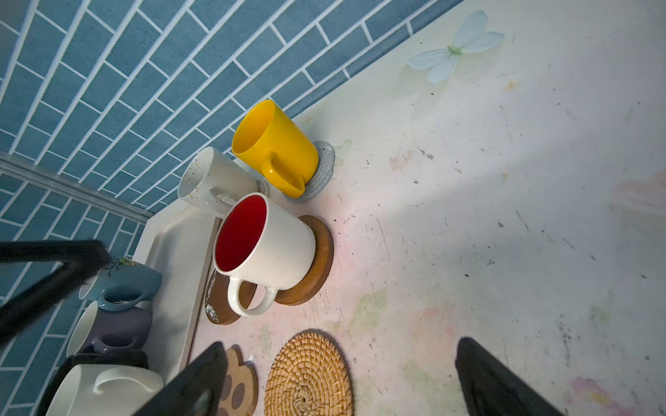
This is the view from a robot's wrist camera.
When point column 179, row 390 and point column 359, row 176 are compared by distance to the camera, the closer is point column 179, row 390.
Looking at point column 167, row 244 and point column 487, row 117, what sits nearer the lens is point column 487, row 117.
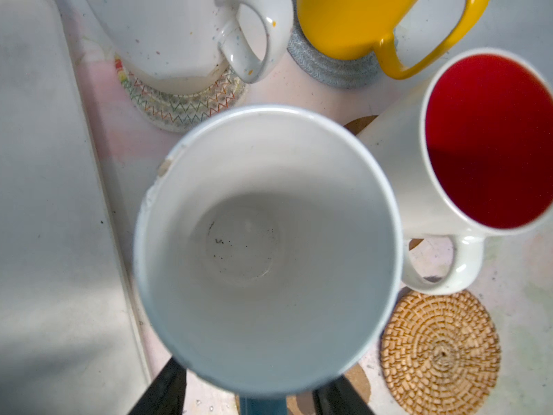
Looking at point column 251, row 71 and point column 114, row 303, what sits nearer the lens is point column 251, row 71.
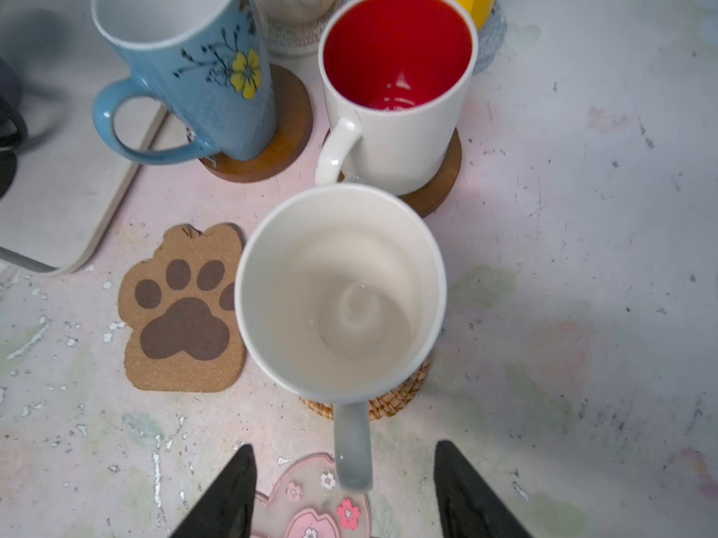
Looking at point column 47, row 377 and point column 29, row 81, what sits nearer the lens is point column 47, row 377.
